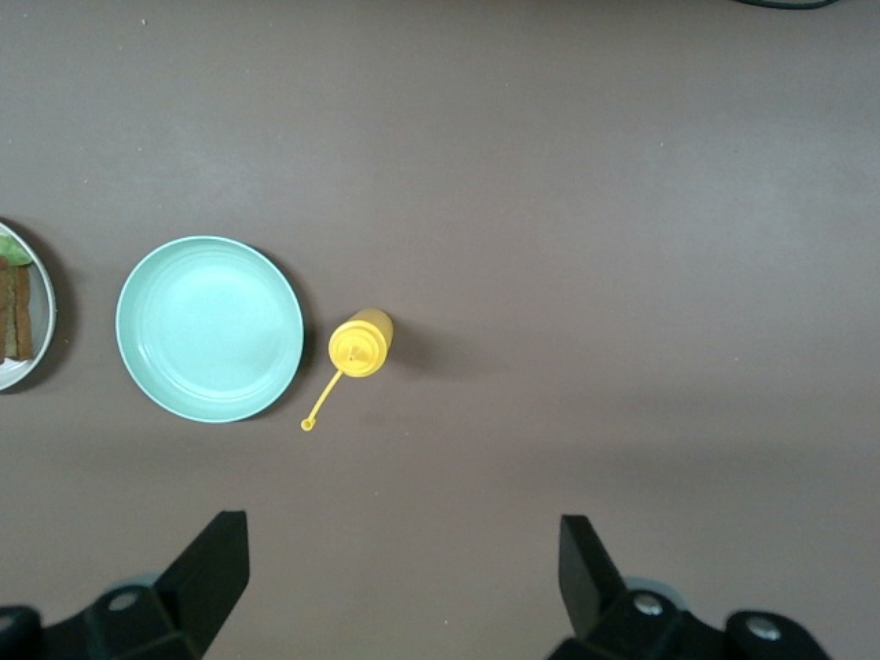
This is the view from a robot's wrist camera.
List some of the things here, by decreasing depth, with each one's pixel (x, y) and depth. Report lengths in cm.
- turquoise plate: [209, 329]; 57.6 cm
- brown bread slice: [24, 348]; 57.1 cm
- white plate: [41, 296]; 56.9 cm
- green lettuce: [15, 255]; 54.9 cm
- yellow squeeze bottle: [359, 347]; 43.1 cm

